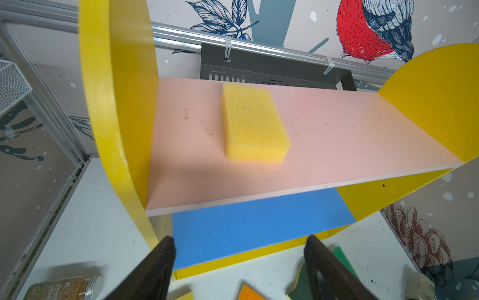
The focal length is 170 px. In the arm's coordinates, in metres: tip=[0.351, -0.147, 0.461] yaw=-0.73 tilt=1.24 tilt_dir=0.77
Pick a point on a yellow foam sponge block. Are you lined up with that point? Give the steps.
Yellow foam sponge block: at (257, 140)
Going straight down, the gripper lands at: (225, 263)
Offset right in the image ≈ 0.025 m
Offset up in the image ≈ 0.098 m
Image right, in the arm's axes = (cos(yaw), sin(yaw)) = (cos(-0.73), sin(-0.73)) = (0.745, -0.667)
Image up, in the arm's axes = (-sin(yaw), cos(yaw)) = (0.667, 0.745)
Move = offset right · image right + offset up · image up = 0.025 · (0.745, -0.667) + 0.098 · (0.667, 0.745) = (0.084, 0.056) m
New position = tip + move = (0.351, -0.147) + (0.084, 0.056) = (0.435, -0.091) m
Distance to move = √(0.084² + 0.056²) = 0.101 m
Lined up (within 0.02 m)? 0.101 ≥ 0.02, so no
